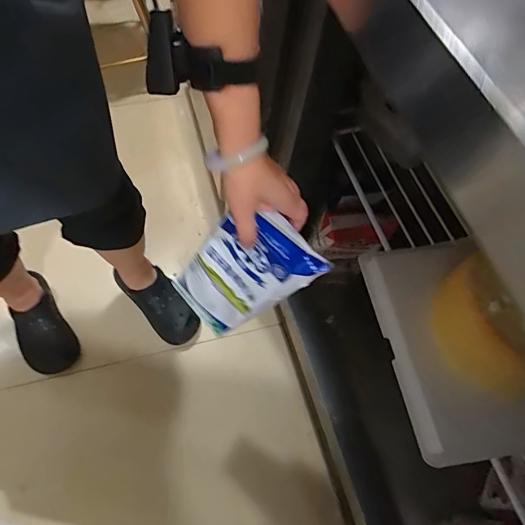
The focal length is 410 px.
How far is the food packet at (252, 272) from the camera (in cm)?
47.8
